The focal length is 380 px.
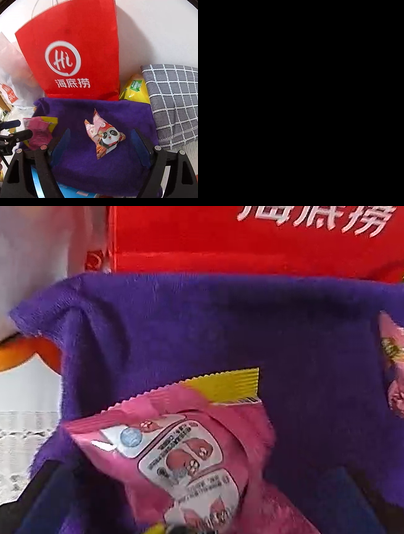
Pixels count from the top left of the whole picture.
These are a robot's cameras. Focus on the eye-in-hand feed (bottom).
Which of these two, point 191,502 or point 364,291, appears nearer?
point 191,502

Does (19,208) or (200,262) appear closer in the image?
(19,208)

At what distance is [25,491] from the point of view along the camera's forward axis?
0.295 feet

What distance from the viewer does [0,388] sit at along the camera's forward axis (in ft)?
0.644

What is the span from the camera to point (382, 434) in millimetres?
222

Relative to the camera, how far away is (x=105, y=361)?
0.202 meters

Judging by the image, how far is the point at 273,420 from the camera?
215 millimetres

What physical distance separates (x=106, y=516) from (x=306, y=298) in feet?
0.583

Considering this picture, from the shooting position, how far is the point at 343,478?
10.2cm

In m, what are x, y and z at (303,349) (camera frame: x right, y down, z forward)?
(0.065, -0.013, 0.239)

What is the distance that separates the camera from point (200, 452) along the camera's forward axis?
12.9 cm

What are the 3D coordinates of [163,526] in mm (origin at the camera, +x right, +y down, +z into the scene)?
(-13, 54, 123)

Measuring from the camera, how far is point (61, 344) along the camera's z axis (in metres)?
0.184

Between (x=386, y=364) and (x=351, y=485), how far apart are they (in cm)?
15.1

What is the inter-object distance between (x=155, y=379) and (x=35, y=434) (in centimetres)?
7.4

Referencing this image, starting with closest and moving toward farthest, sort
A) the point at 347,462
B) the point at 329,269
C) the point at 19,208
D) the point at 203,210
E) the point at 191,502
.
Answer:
1. the point at 191,502
2. the point at 19,208
3. the point at 203,210
4. the point at 347,462
5. the point at 329,269

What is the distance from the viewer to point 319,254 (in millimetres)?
221

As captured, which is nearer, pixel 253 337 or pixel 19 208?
pixel 19 208

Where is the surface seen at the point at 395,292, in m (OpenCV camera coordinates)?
(0.144, -0.057, 0.251)

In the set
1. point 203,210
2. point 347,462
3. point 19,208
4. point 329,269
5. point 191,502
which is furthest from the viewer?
point 329,269

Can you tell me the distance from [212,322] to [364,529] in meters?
0.164

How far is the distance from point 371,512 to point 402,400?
0.507 feet

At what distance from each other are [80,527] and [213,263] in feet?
0.520
